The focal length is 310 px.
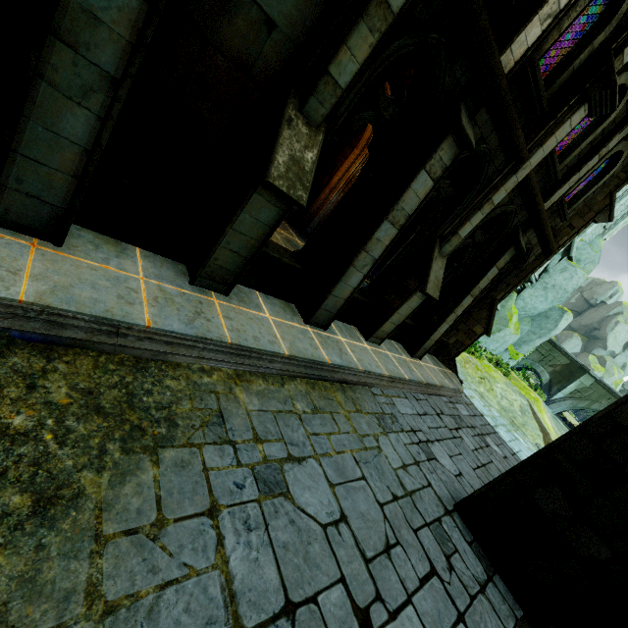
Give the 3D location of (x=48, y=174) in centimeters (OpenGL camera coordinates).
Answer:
(-275, 145, -326)

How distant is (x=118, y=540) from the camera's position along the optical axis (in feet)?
7.57

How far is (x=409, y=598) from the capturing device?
142 inches

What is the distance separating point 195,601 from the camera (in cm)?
233

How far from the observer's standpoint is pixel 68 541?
84.1 inches

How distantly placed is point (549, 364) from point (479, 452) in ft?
89.4

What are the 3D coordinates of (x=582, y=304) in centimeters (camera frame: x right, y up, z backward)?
(4960, 172, -5803)

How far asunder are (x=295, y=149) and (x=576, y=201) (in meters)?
10.3

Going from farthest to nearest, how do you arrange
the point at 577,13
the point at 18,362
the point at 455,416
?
the point at 455,416
the point at 577,13
the point at 18,362

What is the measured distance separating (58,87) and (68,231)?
142 centimetres

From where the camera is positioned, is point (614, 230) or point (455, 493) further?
point (614, 230)

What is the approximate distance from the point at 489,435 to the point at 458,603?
7.71m

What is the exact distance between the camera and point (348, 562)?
343cm

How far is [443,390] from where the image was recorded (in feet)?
34.1

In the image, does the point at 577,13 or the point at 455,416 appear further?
the point at 455,416

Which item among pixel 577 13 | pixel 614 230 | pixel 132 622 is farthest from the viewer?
pixel 614 230

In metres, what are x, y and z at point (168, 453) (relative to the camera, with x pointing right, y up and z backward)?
(-1.40, -1.34, -3.02)

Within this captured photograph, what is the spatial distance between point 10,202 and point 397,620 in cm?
593

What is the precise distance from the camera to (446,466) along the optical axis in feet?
22.1

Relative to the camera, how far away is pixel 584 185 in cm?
980

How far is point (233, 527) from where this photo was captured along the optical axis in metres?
2.91

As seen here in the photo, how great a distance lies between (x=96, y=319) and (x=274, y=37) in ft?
12.9

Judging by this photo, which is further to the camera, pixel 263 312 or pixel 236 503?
pixel 263 312
